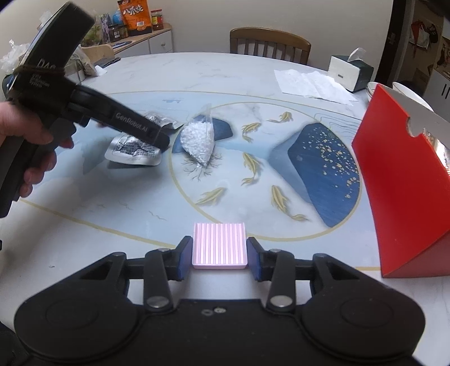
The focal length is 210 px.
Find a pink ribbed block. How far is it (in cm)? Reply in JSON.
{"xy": [219, 244], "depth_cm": 15.3}
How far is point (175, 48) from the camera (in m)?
1.06
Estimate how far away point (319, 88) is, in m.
0.39
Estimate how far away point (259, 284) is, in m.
0.15
